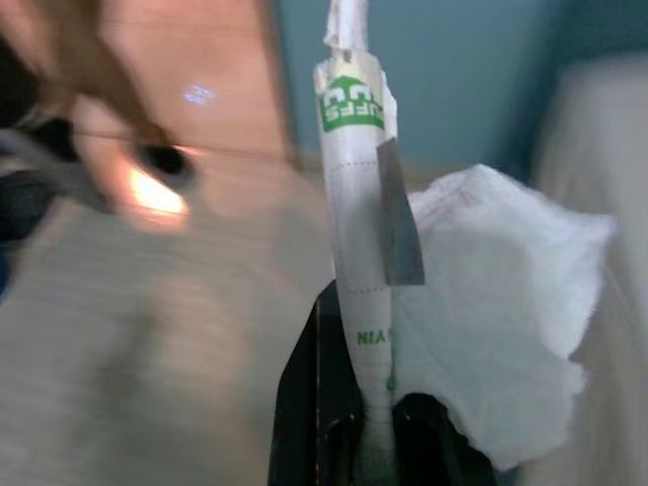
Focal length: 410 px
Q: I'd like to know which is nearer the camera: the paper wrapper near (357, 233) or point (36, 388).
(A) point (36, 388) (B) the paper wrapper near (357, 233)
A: B
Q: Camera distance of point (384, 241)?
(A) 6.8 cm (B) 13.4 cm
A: A
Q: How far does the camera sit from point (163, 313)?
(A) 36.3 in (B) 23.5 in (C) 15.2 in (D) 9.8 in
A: A
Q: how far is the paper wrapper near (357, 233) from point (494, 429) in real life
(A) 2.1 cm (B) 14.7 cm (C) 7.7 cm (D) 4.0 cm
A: D
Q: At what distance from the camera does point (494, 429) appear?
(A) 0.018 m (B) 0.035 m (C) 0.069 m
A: C
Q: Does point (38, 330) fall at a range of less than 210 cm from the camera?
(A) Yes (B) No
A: A
